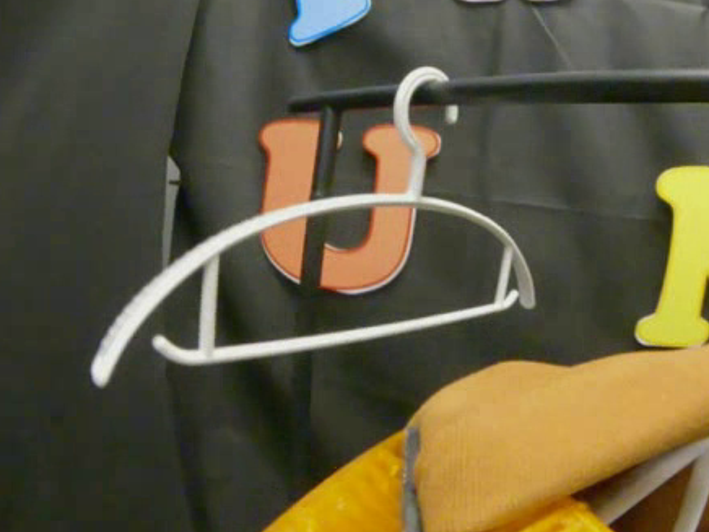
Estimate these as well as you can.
Checking: how far is the rail at pixel (701, 90) from the point at (197, 311)?
Answer: ~85.2 centimeters
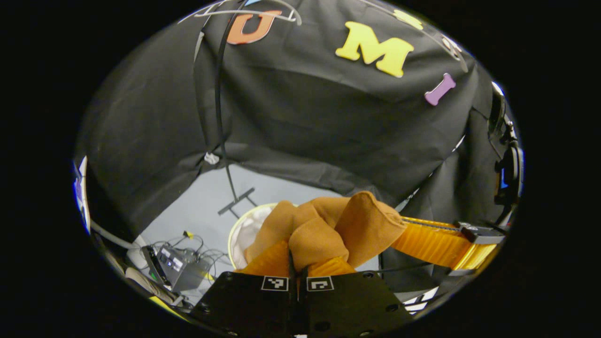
Checking: how far is the grey floor at pixel (202, 211) from the point at (324, 261)?
Answer: ~83.6 centimeters
